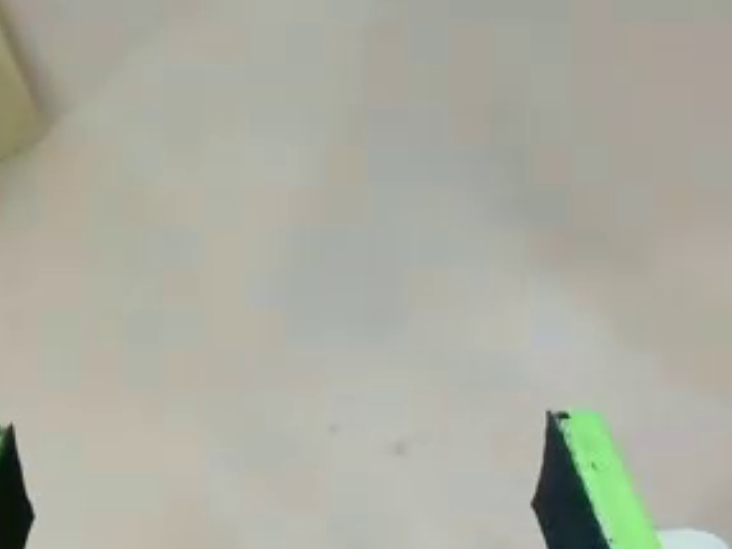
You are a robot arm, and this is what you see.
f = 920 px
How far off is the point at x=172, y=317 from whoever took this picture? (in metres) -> 0.38 m
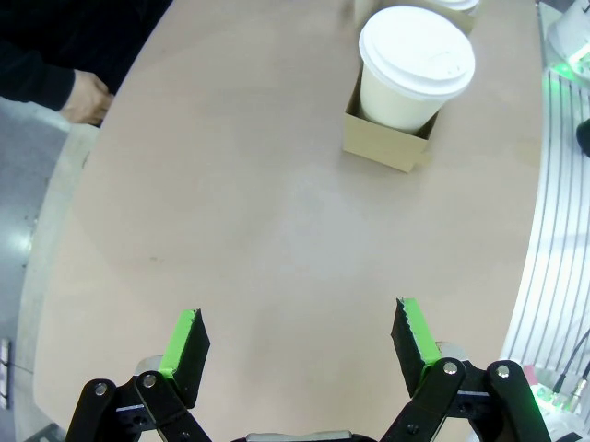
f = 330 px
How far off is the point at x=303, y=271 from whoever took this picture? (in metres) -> 0.37 m
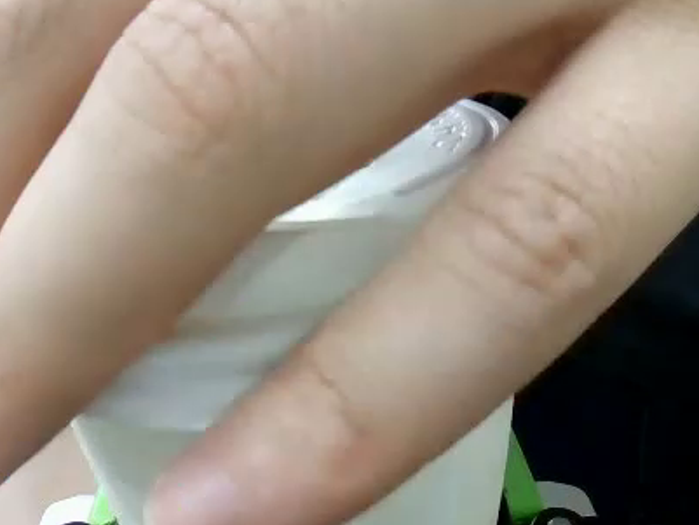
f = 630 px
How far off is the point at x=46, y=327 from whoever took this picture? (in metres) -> 0.06 m
